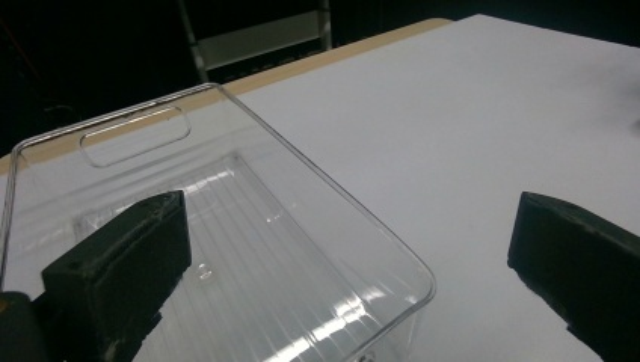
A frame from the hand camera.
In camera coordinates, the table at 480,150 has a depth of 322 mm.
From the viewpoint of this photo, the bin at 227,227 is 267 mm away.
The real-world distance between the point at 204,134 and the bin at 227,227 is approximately 109 mm.
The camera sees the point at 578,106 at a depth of 367 mm.
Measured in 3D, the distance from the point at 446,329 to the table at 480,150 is 193 mm.
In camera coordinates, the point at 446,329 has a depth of 196 mm.
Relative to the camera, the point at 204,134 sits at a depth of 325 mm.
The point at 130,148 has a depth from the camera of 367 mm.
